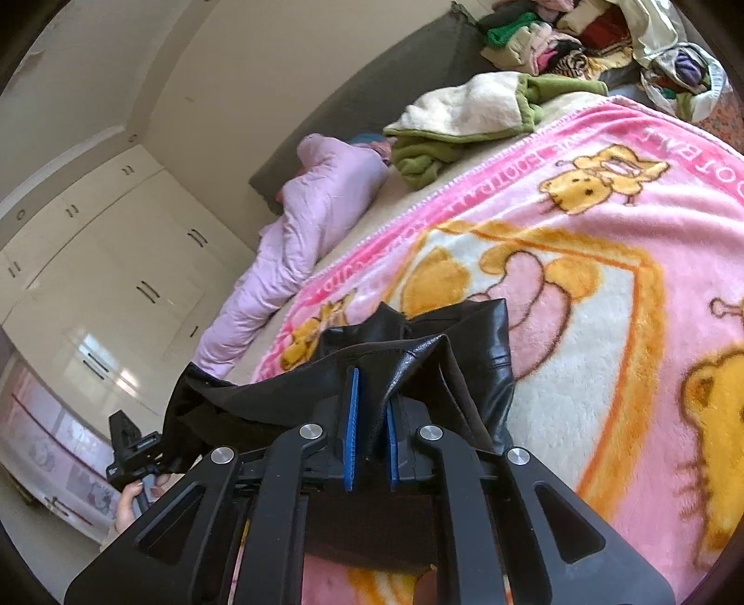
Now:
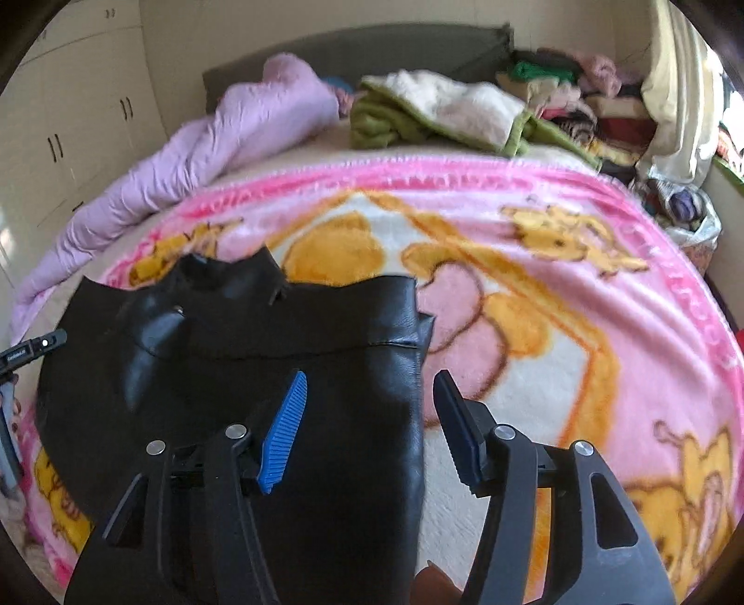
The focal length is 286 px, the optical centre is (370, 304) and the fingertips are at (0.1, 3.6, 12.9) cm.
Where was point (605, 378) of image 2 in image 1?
[652, 285]
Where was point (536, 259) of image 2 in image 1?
[573, 217]
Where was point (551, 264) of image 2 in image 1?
[585, 214]
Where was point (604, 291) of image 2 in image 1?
[632, 213]
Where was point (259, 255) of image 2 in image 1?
[380, 309]
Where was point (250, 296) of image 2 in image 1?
[386, 338]
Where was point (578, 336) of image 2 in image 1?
[621, 262]
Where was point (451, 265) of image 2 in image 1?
[515, 256]
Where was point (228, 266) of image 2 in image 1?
[360, 326]
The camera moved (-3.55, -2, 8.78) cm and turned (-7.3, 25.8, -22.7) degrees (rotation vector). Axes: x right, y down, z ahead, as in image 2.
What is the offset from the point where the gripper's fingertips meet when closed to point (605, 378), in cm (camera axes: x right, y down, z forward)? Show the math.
Same point in image 1: (652, 285)
Lens distortion: too large to triangulate
Depth ≈ 16.1 cm
Right of the camera ≈ 18.4 cm
Down from the camera ≈ 5.7 cm
From the fingertips = (right, down, depth) − fingertips = (18.4, 5.7, 16.1) − (0.1, 3.6, 12.9) = (18.3, 2.1, 3.2) cm
Between the fingers? no
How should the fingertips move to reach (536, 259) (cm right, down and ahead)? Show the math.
Same point in image 1: (573, 217)
Lens distortion: too large to triangulate
Depth ≈ 26.1 cm
Right of the camera ≈ 17.5 cm
Down from the camera ≈ -4.8 cm
From the fingertips = (right, down, depth) − fingertips = (17.5, -4.8, 26.1) − (0.1, 3.6, 12.9) = (17.4, -8.4, 13.2) cm
Between the fingers? no
